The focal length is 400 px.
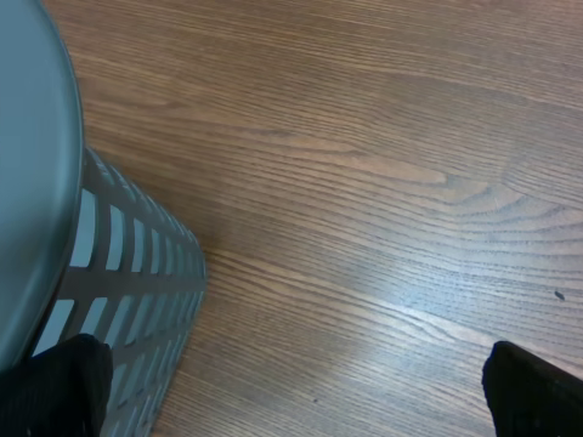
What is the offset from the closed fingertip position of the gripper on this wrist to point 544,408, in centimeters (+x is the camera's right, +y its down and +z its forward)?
(4.9, 0.3, -2.1)

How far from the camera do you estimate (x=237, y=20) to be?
0.402 meters

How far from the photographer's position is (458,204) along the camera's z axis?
0.346 meters

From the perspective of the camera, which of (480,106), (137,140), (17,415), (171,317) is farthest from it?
(137,140)

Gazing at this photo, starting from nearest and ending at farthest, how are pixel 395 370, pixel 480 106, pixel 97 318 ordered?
pixel 97 318 → pixel 395 370 → pixel 480 106

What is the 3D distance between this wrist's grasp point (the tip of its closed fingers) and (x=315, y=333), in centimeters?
25.3

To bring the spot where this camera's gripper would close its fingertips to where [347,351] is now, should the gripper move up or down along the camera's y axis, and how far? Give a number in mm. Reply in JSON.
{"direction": "down", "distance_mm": 79}

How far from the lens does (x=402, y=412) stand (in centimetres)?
32.1

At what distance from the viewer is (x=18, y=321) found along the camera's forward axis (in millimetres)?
77

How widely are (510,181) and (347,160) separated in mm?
144

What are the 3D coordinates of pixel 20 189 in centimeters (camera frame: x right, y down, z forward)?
(-5.6, -0.6, 8.1)

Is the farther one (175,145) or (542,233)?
(175,145)

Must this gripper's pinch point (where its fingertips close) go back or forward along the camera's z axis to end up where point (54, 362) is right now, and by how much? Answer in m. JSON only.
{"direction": "back", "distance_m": 0.017}

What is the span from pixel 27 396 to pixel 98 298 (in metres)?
0.071

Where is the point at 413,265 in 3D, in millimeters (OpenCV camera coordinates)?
(106, 40, 340)

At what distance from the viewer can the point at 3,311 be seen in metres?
0.076

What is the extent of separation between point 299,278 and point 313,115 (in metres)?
0.153

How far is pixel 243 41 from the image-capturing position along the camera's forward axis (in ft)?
1.303

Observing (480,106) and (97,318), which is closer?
(97,318)

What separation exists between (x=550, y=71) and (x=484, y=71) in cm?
6.0

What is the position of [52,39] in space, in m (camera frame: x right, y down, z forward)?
(-0.052, -0.039, 0.086)

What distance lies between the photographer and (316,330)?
339 mm

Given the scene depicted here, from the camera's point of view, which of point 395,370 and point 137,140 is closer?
point 395,370

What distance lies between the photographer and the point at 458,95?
0.364 meters

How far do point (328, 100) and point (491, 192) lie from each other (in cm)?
17.0

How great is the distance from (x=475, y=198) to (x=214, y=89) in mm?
266

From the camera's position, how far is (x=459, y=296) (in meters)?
0.332
